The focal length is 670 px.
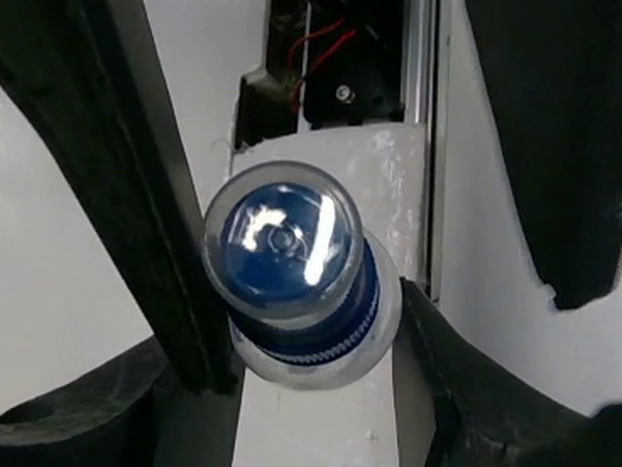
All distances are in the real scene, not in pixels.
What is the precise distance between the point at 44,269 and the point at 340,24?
0.32 meters

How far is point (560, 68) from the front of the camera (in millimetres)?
73

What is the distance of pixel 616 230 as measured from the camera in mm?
78

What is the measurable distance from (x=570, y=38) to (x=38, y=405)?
7.4cm

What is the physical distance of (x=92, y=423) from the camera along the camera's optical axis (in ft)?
0.23

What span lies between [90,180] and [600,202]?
5.6 centimetres

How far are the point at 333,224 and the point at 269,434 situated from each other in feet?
1.19

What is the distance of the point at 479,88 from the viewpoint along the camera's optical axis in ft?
1.28

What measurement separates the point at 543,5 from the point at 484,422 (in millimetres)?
47

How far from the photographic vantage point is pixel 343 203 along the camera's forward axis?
7.7 centimetres

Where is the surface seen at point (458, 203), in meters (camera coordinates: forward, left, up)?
(0.383, -0.086, 0.017)

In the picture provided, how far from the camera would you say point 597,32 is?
0.211 feet

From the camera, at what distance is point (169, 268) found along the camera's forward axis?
0.248ft

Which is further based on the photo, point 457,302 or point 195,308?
point 457,302

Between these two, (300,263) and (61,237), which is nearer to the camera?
(300,263)

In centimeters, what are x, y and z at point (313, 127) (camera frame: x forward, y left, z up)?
(44.3, -0.2, 7.1)

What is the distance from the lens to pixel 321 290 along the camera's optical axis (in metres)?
0.07

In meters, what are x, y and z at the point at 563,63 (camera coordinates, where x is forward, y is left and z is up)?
(0.072, -0.028, 0.019)

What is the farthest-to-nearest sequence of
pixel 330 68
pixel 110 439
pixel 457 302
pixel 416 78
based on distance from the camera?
pixel 330 68 → pixel 416 78 → pixel 457 302 → pixel 110 439

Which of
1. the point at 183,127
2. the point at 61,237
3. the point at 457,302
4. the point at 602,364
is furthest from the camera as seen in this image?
the point at 61,237

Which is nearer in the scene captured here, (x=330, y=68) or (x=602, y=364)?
(x=602, y=364)

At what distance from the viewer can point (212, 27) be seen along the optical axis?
511mm

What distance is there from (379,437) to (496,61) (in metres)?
0.32
